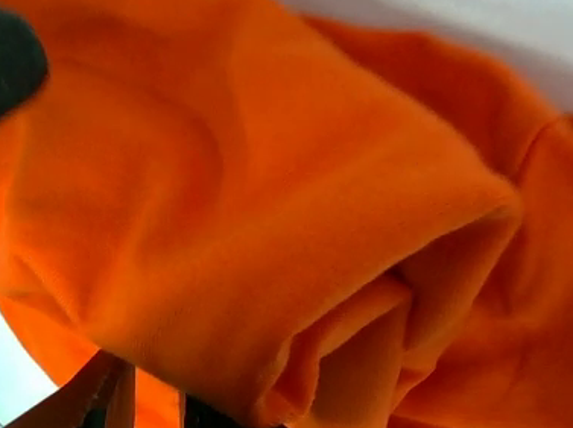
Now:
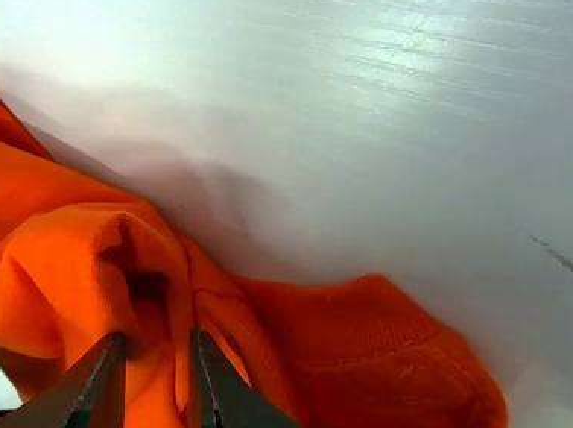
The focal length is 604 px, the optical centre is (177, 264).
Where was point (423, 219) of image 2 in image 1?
out of view
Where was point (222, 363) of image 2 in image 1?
on the gripper
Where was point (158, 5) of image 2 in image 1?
out of view
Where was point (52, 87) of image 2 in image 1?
out of view
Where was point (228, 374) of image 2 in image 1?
on the gripper
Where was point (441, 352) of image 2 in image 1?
out of view
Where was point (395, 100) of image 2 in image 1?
out of view
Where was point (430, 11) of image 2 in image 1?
out of view
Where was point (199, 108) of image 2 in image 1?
out of view
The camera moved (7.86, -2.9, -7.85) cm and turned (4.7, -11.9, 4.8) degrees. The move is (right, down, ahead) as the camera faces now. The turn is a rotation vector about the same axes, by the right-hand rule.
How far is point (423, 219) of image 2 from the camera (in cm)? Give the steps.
Match in image 1: out of view, so can't triangulate
Estimated depth ≈ 11.8 cm
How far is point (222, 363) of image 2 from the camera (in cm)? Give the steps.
Match in image 1: it moves with the camera, so can't triangulate
Estimated depth ≈ 11.7 cm
